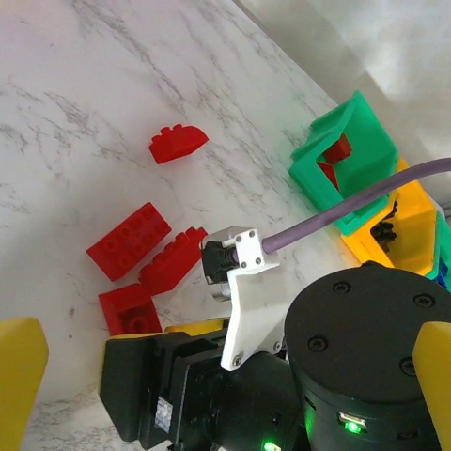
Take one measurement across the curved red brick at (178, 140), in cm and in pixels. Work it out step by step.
Real size ~ 5.5 cm
Edge pixels: (149, 150), (204, 132)
Size in the image = sqrt((204 - 149)**2 + (150 - 132)**2) = 58 px
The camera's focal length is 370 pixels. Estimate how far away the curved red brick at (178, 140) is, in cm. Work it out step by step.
Depth = focal length * real size / size in the image = 370 * 5.5 / 58 = 35.1 cm
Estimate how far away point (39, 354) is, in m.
0.091
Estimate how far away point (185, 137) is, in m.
0.342
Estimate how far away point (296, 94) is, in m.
0.573
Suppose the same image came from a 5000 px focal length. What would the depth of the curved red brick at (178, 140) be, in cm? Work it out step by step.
Depth = focal length * real size / size in the image = 5000 * 5.5 / 58 = 474.1 cm
